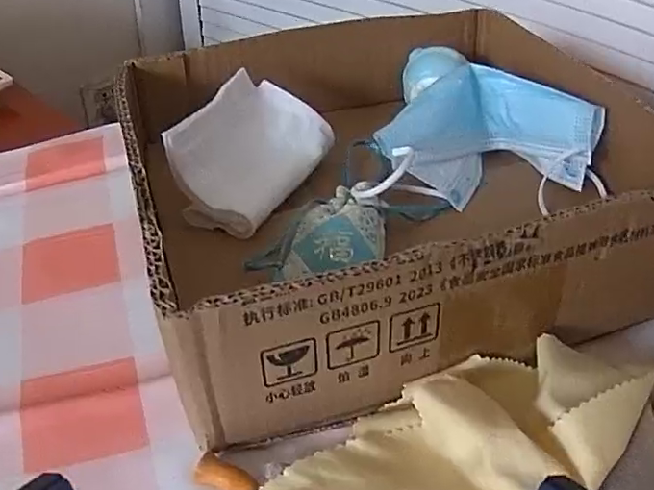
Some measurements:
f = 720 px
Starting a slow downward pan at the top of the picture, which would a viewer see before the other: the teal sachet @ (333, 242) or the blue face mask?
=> the blue face mask
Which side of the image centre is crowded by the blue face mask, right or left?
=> right
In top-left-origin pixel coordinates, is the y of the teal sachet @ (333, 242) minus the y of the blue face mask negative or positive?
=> positive
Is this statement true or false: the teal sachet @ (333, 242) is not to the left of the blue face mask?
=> false
